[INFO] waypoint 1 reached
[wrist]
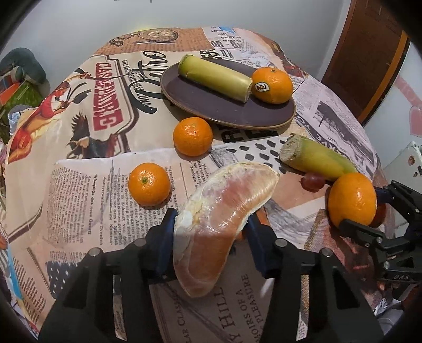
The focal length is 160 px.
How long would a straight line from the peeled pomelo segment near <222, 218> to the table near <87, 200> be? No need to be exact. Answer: ~0.12 metres
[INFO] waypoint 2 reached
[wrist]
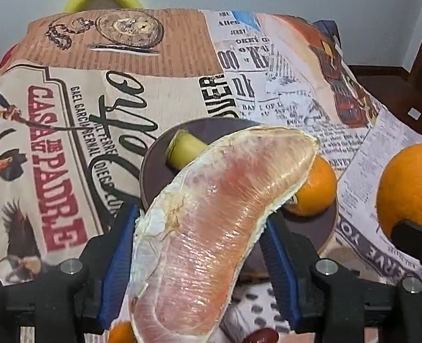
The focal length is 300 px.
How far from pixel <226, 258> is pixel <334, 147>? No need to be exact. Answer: ~0.30 metres
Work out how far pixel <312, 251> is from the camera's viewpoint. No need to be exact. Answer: ~0.09 metres
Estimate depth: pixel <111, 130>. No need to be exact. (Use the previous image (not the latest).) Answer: ~0.15 metres
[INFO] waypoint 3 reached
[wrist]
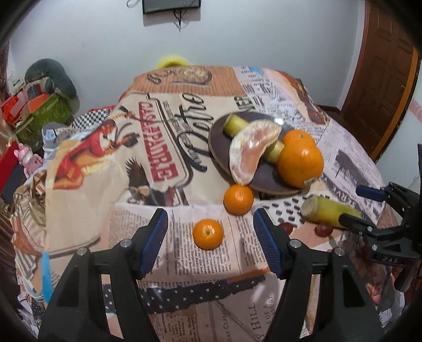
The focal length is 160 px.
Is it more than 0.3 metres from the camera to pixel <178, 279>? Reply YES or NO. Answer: NO
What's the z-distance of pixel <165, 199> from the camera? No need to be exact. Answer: ~0.21 metres
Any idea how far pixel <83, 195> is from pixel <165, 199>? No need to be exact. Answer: ~0.13 metres
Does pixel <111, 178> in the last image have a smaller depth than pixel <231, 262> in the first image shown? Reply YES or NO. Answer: NO
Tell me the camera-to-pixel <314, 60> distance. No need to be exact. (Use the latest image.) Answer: ~1.12 metres
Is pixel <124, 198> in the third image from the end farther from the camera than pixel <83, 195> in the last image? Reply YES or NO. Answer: NO
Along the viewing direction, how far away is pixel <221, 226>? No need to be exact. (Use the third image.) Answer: ~0.17 metres
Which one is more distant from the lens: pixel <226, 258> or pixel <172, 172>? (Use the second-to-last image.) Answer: Pixel <172, 172>
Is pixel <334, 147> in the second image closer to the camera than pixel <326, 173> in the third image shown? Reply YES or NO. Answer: NO
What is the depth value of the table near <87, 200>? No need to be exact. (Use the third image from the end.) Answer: ~0.11 metres
